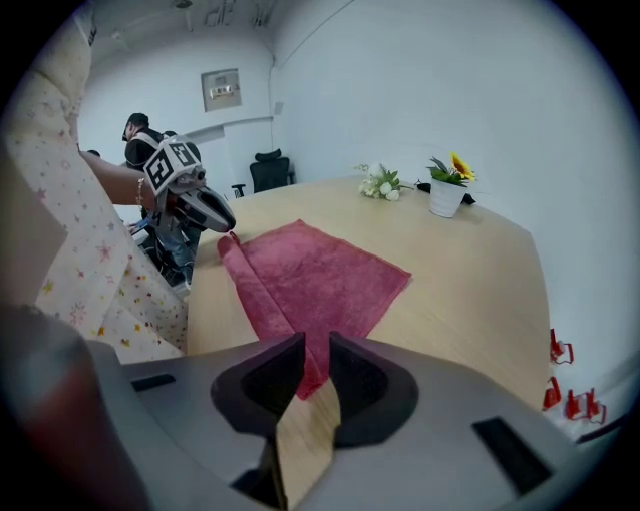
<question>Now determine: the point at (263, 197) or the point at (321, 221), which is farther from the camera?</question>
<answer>the point at (263, 197)</answer>
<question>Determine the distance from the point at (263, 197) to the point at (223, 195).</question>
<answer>180.8 cm</answer>
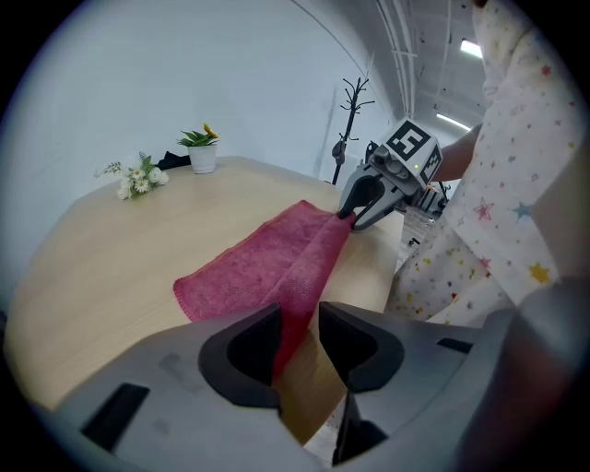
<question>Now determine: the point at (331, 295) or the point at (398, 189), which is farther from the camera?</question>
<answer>the point at (398, 189)</answer>
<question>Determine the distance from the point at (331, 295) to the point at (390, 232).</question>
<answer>22.6 cm</answer>
